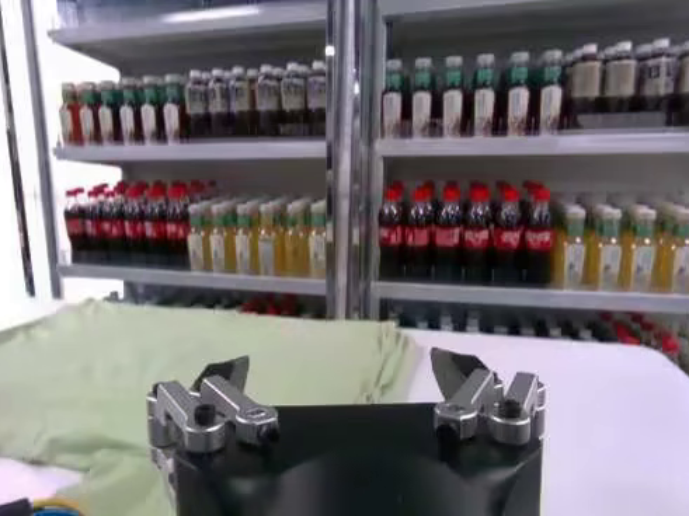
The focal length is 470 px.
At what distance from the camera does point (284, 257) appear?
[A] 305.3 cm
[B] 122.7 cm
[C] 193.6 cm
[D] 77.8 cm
[D] 77.8 cm
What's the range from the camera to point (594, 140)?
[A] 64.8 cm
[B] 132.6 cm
[A] 64.8 cm
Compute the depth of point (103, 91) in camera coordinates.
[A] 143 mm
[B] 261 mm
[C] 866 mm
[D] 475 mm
[C] 866 mm
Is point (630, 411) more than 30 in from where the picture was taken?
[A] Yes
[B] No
[B] No
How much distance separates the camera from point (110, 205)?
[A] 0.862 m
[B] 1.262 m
[A] 0.862 m
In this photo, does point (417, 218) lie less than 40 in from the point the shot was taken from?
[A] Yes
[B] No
[A] Yes
